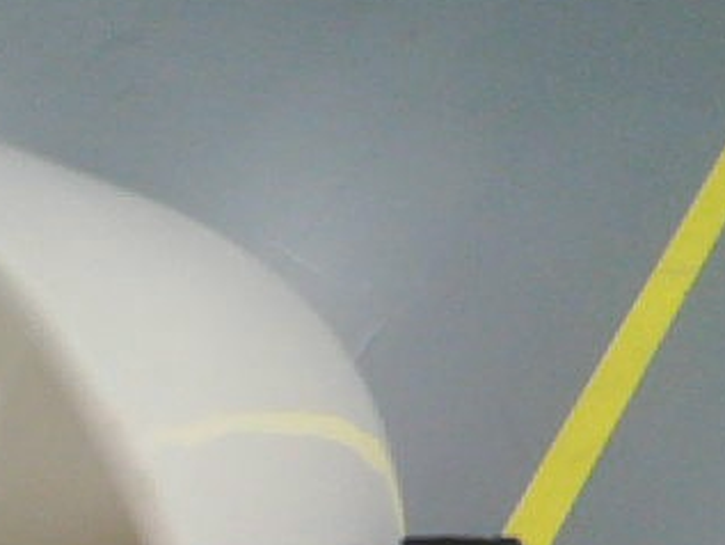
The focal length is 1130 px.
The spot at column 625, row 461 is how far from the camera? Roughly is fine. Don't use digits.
one hundred thirty-five centimetres

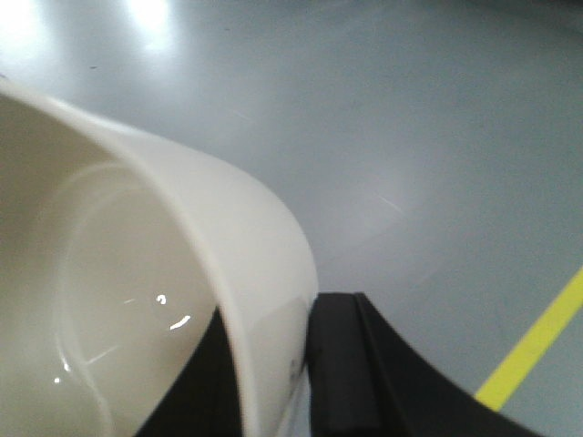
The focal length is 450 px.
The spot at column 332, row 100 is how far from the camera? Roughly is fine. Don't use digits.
one hundred eighty-one centimetres

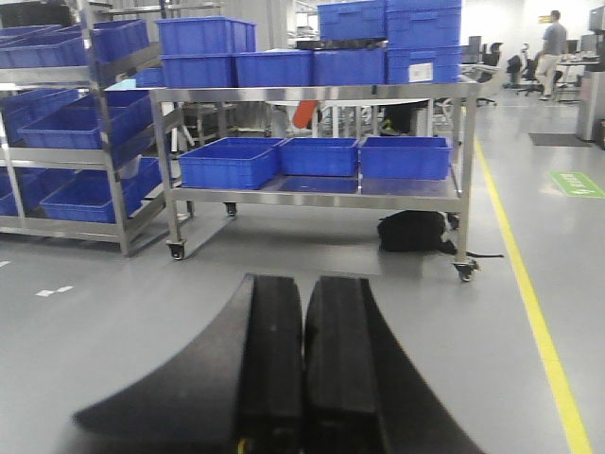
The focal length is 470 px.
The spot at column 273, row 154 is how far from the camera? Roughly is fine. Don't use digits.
two hundred thirty-two centimetres

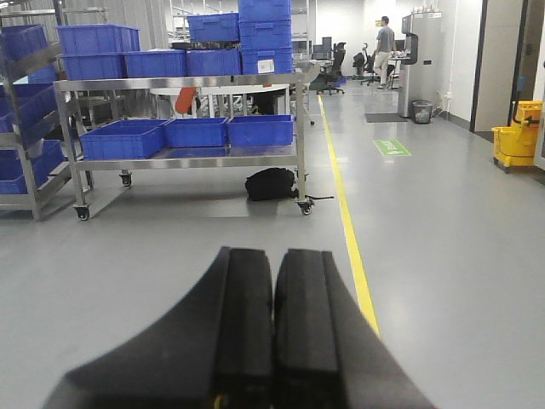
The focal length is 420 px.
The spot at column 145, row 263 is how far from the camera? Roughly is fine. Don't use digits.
two hundred twelve centimetres

